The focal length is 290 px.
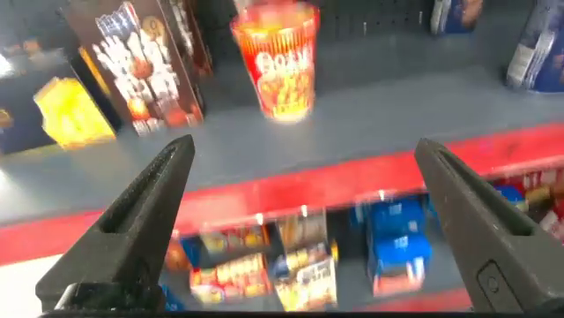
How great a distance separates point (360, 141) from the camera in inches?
11.97

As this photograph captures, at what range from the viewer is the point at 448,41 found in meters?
0.447

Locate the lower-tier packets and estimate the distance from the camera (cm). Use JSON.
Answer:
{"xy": [300, 264], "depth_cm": 48.6}

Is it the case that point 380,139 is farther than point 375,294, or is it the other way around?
point 375,294

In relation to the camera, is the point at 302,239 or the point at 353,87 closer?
the point at 353,87

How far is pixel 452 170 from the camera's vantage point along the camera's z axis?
98 mm

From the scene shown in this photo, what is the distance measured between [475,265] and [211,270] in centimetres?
55.5

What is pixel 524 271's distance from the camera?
0.066 metres

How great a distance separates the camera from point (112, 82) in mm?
310

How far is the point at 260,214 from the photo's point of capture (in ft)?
0.958

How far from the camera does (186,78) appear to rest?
32.0cm

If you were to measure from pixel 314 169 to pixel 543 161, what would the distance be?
0.243 meters

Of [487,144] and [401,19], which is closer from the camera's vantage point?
[487,144]

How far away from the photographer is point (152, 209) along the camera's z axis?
0.085 meters

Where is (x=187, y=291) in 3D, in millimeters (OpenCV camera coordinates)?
(-202, 276, 619)

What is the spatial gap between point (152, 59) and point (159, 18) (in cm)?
4.2

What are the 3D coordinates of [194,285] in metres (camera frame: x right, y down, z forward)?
(-0.167, 0.235, 0.554)

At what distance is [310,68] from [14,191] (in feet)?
1.133
